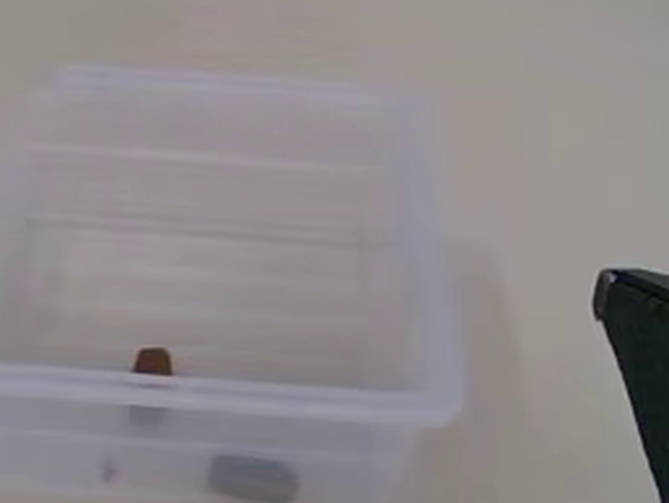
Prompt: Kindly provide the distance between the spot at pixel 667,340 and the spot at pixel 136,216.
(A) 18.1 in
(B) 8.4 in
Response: (B)

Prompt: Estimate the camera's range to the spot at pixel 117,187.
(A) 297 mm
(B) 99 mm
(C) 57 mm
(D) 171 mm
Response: (A)

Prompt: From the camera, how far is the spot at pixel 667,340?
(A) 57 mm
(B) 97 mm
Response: (B)

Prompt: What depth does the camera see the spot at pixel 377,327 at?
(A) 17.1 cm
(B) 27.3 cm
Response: (B)

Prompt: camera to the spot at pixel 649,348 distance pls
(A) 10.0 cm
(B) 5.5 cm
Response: (A)

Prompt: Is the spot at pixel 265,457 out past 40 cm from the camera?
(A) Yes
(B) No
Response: (B)

